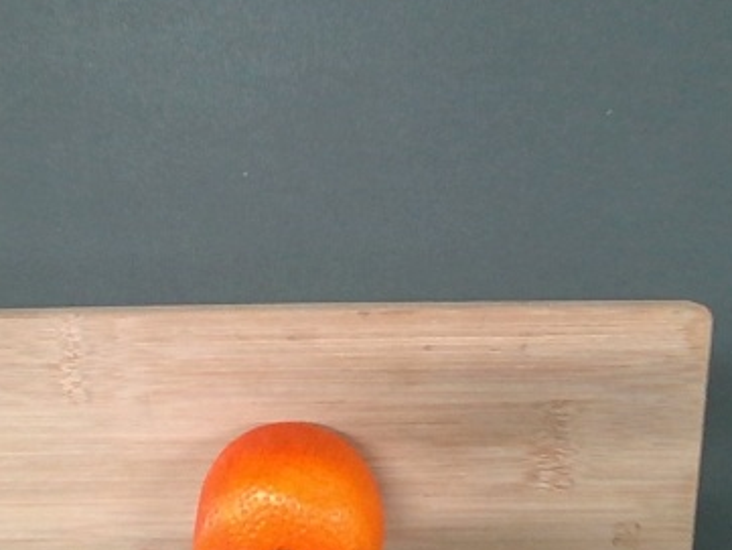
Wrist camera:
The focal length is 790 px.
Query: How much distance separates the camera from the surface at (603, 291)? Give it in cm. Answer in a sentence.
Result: It's about 30.5cm away.
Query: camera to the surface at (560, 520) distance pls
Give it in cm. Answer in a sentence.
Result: I'd say 30.1cm.
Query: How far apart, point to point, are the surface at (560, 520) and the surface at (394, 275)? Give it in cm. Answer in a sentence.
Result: It comes to 11.5cm.
